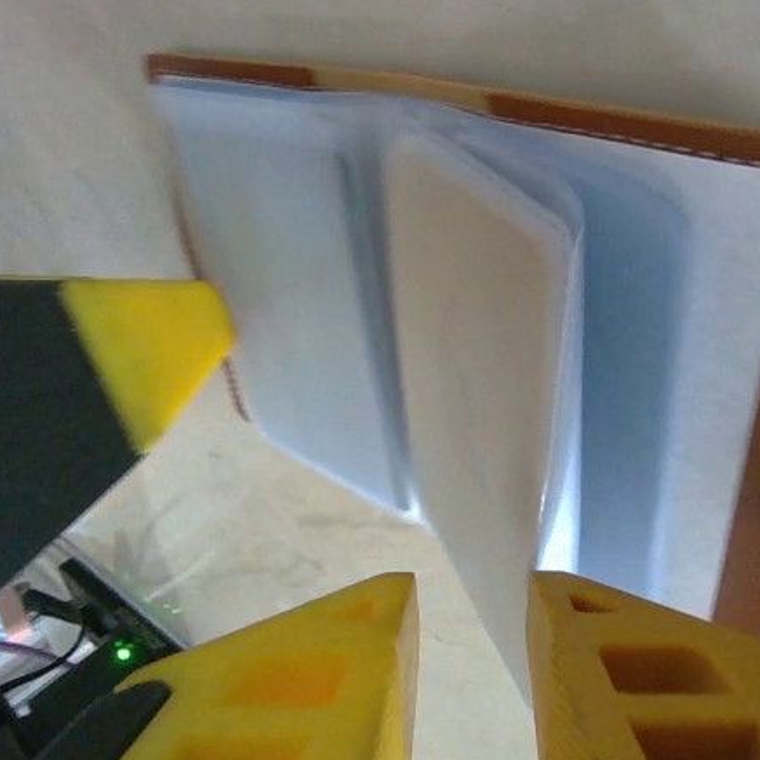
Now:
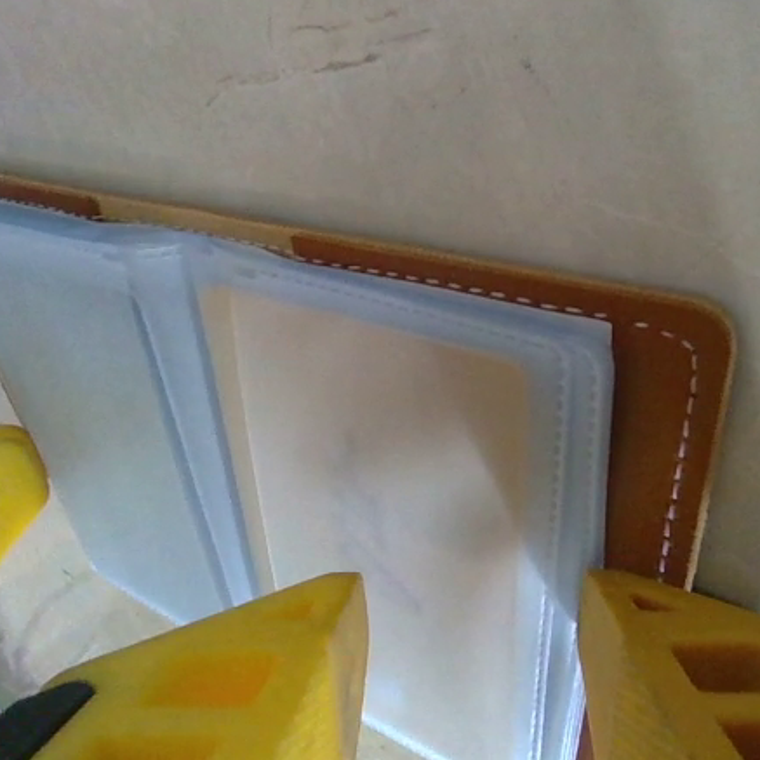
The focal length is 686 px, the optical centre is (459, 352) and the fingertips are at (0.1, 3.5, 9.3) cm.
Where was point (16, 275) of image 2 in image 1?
[224, 148]
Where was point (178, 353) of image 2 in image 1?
[372, 213]
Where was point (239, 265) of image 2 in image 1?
[424, 129]
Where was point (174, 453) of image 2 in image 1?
[354, 313]
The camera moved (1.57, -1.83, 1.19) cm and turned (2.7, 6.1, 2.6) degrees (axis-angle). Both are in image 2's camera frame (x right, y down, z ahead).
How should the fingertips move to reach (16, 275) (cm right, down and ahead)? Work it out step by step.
Same point in image 1: (224, 148)
Lens distortion: small
With the camera's turn undone = (224, 148) rotated by (-2.7, -6.1, -2.6) degrees = (134, 187)
Parallax in x = 134 − 16 = 118 px
Pixels from centre = 134 − 459 = -325 px
Depth = (focal length × move right − pixels from centre × move ahead) / parallax = (686 × 1.57 − (-325) × 1.19) / 118 = (1077.02 − (-386.75)) / 118 = 1463.77 / 118 = 12.4 cm
Right of the camera = (x − centre x) × depth / focal length = (16 − 459) × 12.4 / 686 = -8.0 cm
Down from the camera = (y − centre y) × depth / focal length = (275 − 352) × 12.4 / 686 = -1.4 cm
From the fingertips = (right, down, depth) − fingertips = (-8.0, -1.4, 12.4) − (0.1, 3.5, 9.3) = (-8.1, -4.9, 3.1) cm
Between the fingers? no
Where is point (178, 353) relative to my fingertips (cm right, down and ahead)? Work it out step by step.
Same point in image 1: (372, 213)
Lens distortion: small
With the camera's turn undone = (372, 213) rotated by (-2.7, -6.1, -2.6) degrees = (292, 250)
Parallax in x = 292 − 178 = 114 px
Pixels from centre = 292 − 459 = -167 px
Depth = (focal length × move right − pixels from centre × move ahead) / parallax = (686 × 1.57 − (-167) × 1.19) / 114 = (1077.02 − (-198.73)) / 114 = 1275.75 / 114 = 11.2 cm
Right of the camera = (x − centre x) × depth / focal length = (178 − 459) × 11.2 / 686 = -4.6 cm
Down from the camera = (y − centre y) × depth / focal length = (353 − 352) × 11.2 / 686 = 0.0 cm
From the fingertips = (right, down, depth) − fingertips = (-4.6, 0.0, 11.2) − (0.1, 3.5, 9.3) = (-4.7, -3.5, 1.9) cm
Between the fingers? no
